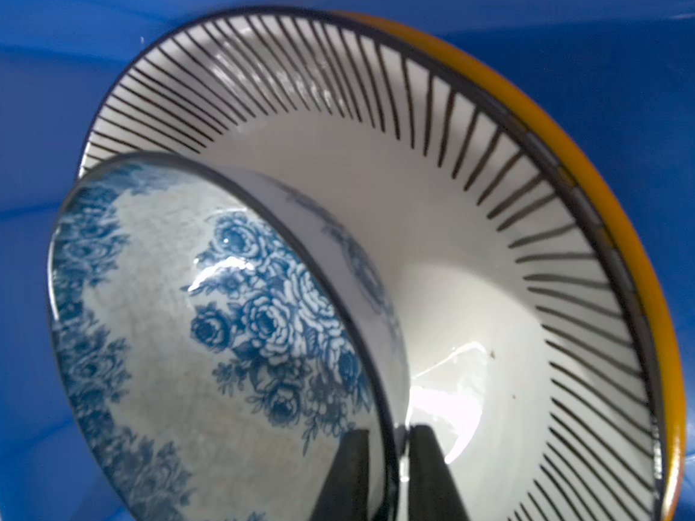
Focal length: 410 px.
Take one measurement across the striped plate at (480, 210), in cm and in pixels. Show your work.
True span ≈ 15.3 cm
Edges: (190, 25), (676, 495)
Span in pixels = √((676 − 190)² + (495 − 25)²) = 676 px
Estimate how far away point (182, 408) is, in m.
0.141
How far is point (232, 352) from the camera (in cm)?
14.8
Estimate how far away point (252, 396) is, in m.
0.146
